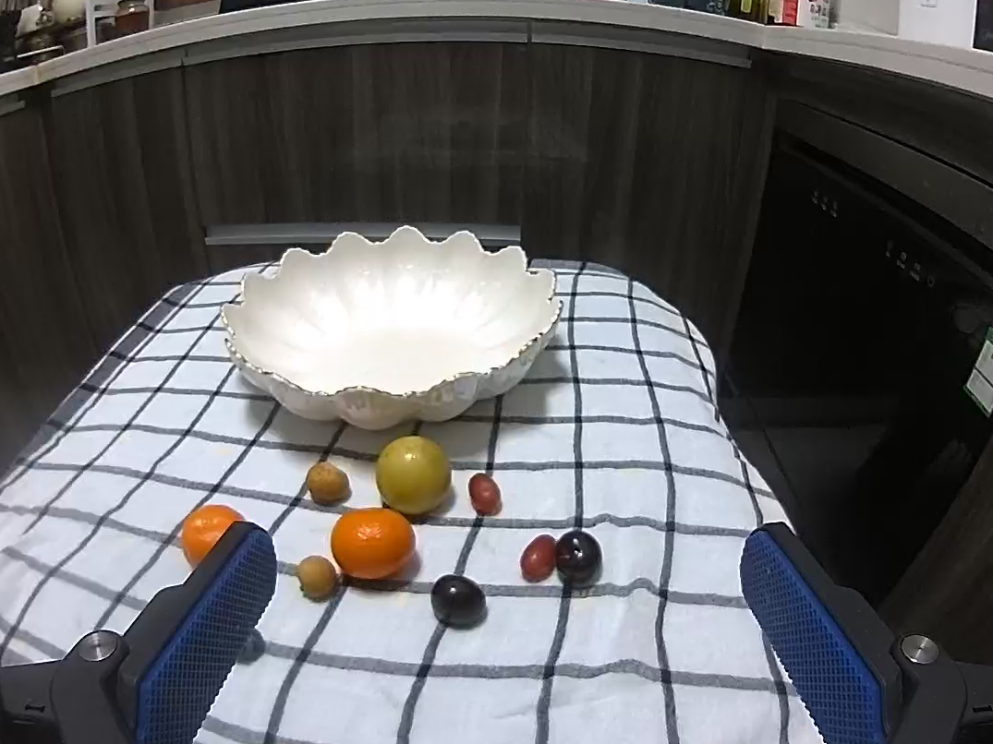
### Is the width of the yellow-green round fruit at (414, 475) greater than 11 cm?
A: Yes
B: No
B

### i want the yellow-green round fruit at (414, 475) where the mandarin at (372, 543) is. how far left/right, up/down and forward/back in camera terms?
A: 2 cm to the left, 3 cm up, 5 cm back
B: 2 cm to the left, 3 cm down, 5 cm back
B

